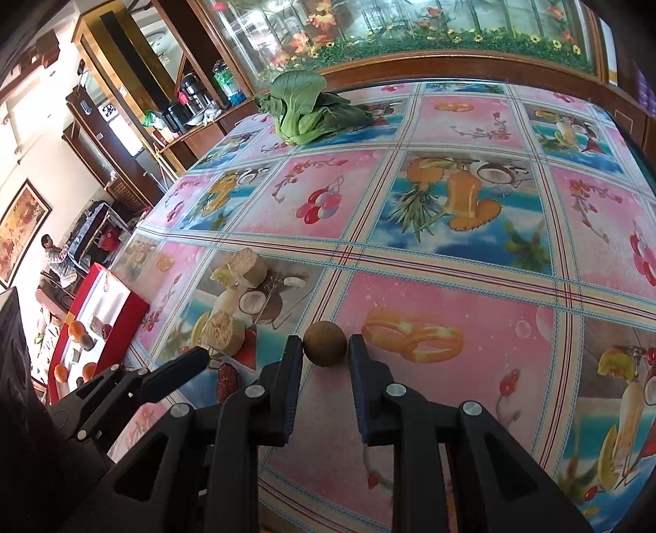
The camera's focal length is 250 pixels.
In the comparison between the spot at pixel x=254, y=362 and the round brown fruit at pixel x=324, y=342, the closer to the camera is the round brown fruit at pixel x=324, y=342.
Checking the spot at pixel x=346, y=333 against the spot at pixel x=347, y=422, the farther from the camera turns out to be the spot at pixel x=346, y=333.
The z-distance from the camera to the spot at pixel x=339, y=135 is 27.8 cm.
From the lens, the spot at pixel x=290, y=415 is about 7.5 cm away.
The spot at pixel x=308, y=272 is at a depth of 16.7 cm.
